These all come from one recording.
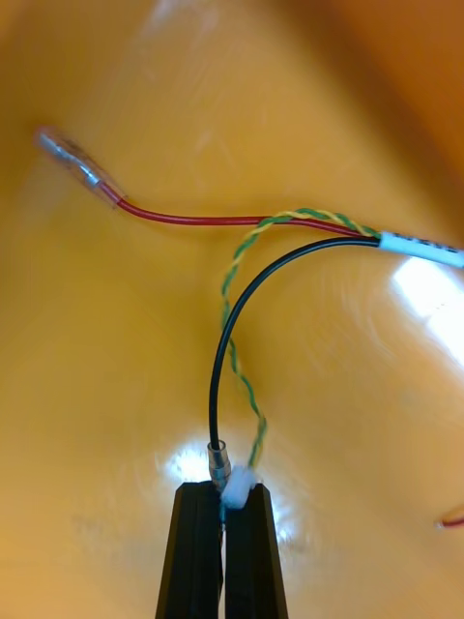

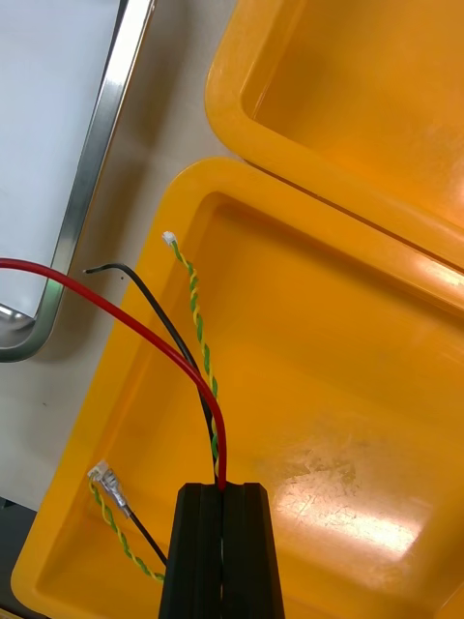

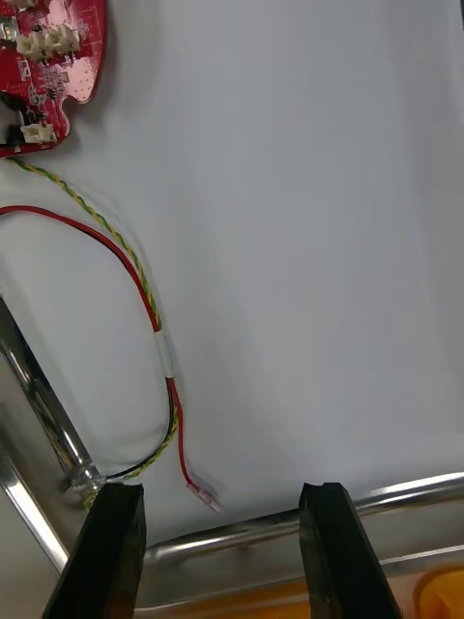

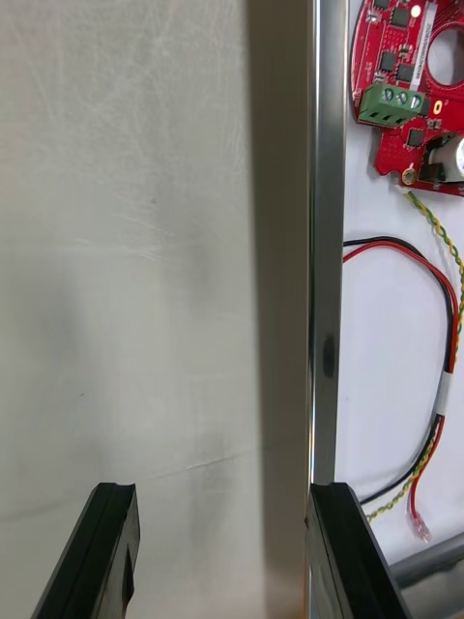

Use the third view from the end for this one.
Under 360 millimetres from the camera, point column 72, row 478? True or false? true
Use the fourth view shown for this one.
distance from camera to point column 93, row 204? 121 millimetres
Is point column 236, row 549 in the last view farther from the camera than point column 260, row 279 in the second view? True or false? false
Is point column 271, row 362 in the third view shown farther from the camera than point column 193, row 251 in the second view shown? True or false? false
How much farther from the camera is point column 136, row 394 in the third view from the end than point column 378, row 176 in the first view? 179 millimetres
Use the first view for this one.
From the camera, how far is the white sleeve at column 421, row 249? 98 millimetres
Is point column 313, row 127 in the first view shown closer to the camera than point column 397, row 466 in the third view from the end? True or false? true
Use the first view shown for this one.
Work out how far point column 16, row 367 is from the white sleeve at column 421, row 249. 120 millimetres
